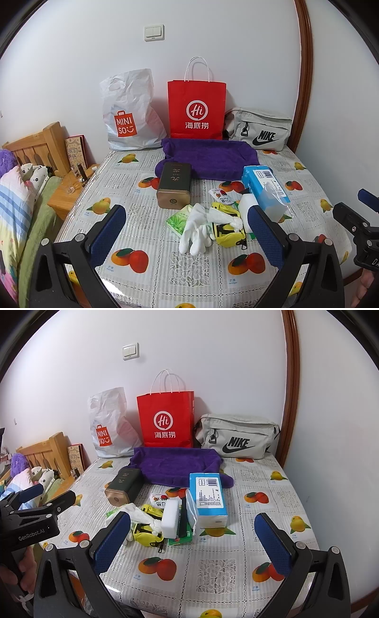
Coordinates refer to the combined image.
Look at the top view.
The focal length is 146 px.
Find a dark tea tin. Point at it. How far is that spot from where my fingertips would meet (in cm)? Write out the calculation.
Where the fingertips would meet: at (187, 202), depth ≈ 13.1 cm
Dark tea tin: at (174, 185), depth ≈ 34.6 cm
Ahead = object depth − fingertip depth = 34.6 − 13.1 = 21.5 cm
Right of the fingertips ≈ -3.0 cm
Down from the fingertips ≈ 1.5 cm
Distance = √(ahead² + right² + down²) = √(21.5² + (-3.0)² + 1.5²) = 21.8 cm
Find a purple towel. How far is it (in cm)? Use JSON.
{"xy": [209, 157], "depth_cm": 54.9}
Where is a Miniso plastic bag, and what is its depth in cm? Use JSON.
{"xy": [129, 114], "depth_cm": 46.8}
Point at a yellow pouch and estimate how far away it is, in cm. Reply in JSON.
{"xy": [228, 228], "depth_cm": 28.6}
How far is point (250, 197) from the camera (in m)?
0.30
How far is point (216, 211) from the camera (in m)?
0.30
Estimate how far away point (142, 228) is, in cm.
30.4
